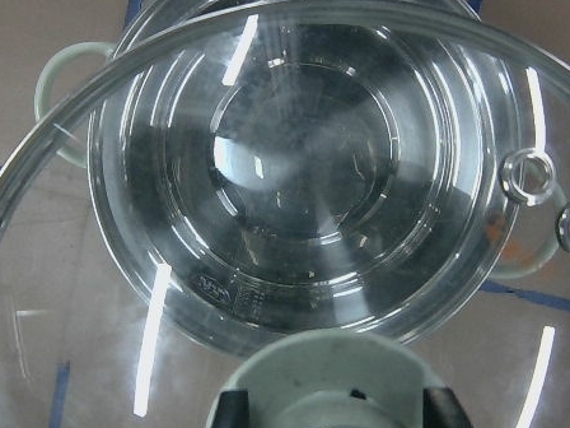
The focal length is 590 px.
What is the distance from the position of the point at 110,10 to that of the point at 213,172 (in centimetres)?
17.1

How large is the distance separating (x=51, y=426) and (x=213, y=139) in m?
0.260

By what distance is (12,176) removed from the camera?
0.623 feet

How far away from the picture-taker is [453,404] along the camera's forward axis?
0.145 m

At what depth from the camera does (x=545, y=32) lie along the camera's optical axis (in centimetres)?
43.6

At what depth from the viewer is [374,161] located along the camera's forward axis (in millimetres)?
364

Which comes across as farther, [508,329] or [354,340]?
[508,329]

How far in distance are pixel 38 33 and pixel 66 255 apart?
0.168 meters

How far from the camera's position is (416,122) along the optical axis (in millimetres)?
344

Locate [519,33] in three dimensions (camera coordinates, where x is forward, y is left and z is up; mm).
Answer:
(437, -174, 134)

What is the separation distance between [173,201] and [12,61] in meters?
0.200

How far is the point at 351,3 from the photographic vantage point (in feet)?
0.625

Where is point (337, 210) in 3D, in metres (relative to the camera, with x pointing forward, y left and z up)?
(0.371, -0.033, 0.002)

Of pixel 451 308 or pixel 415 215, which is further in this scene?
pixel 415 215

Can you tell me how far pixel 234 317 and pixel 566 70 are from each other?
223 millimetres

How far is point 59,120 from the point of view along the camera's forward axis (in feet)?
0.631

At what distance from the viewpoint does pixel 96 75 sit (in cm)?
19.3

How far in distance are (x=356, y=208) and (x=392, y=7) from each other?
0.190m

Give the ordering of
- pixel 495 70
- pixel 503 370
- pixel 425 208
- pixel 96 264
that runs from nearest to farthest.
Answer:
1. pixel 495 70
2. pixel 425 208
3. pixel 96 264
4. pixel 503 370

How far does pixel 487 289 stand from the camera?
47.7 cm

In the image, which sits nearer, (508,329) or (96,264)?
(96,264)

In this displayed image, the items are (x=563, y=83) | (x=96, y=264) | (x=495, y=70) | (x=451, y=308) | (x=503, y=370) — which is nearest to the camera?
(x=563, y=83)

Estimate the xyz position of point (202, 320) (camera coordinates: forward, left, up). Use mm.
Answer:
(341, 47, -61)
